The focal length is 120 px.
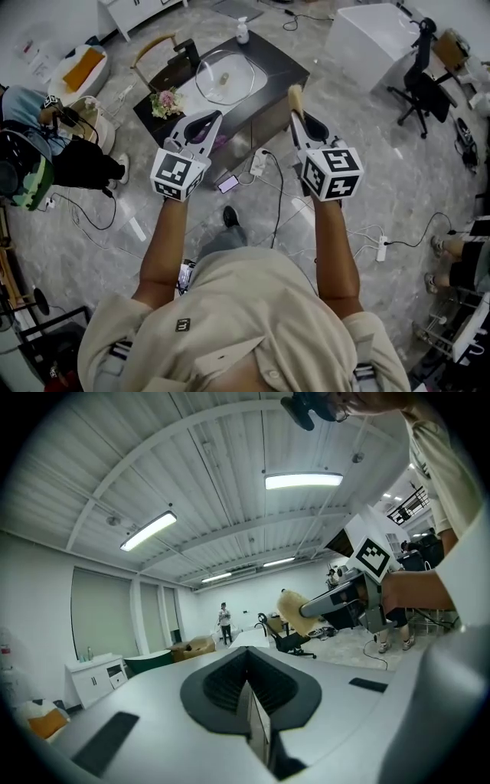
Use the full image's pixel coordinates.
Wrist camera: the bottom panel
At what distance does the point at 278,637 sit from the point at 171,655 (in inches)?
106.01

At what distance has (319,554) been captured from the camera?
435.7 centimetres

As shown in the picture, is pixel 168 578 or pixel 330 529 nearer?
pixel 330 529

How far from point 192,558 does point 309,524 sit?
335.0 centimetres

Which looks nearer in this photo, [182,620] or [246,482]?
[246,482]

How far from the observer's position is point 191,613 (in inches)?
181.52

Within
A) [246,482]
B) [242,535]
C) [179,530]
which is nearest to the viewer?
[246,482]

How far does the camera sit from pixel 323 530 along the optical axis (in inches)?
113.88

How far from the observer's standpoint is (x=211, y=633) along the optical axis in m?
4.790

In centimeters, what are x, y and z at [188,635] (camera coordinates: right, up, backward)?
(-217.7, -186.6, -404.3)

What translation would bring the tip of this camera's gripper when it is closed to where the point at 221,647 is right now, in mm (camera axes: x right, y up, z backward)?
(-880, -2140, -3820)

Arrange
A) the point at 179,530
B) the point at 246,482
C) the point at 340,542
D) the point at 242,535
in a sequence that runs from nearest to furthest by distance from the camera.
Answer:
the point at 246,482, the point at 179,530, the point at 242,535, the point at 340,542

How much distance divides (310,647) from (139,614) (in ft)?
13.909

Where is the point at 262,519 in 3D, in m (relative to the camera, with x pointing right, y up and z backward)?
(0.361, 1.402, -2.117)

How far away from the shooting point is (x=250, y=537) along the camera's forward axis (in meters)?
2.782

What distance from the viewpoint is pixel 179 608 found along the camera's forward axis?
158.69 inches

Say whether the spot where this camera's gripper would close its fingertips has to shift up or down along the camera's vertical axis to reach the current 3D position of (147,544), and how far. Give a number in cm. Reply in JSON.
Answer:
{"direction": "up", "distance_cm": 98.1}

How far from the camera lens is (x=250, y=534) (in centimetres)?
265.3

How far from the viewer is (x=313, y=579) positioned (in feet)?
14.756

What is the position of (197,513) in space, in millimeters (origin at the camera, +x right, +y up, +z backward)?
(-783, 1264, -1655)

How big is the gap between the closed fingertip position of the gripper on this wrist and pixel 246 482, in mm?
1964

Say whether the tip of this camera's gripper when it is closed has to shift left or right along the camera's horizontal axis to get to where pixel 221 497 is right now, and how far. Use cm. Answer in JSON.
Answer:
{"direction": "left", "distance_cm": 35.5}

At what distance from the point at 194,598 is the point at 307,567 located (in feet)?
17.452

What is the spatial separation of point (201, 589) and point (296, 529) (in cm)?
409.5

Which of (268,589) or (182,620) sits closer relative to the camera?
(182,620)

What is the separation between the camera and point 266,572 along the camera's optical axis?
14.919ft

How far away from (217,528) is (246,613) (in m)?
3.452
